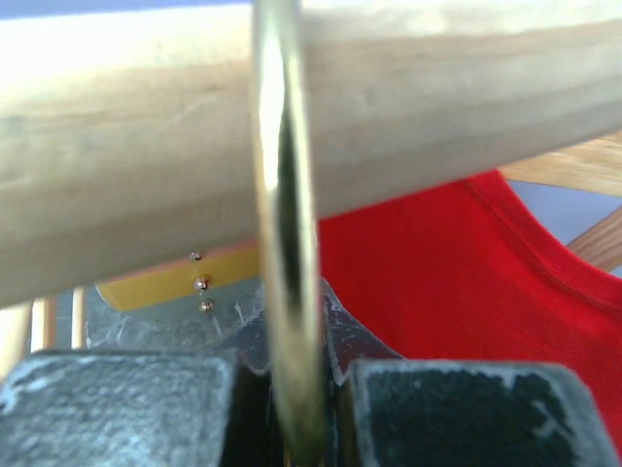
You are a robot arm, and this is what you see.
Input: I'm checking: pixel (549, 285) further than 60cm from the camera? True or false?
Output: False
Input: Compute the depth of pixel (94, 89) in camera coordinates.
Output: 3.6cm
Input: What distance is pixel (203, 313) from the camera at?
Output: 60.4cm
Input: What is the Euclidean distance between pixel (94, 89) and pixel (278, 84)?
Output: 1.8cm
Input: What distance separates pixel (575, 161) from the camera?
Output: 20.4cm
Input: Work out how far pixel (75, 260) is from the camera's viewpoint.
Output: 3.8cm
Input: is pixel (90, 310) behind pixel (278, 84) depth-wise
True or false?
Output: True
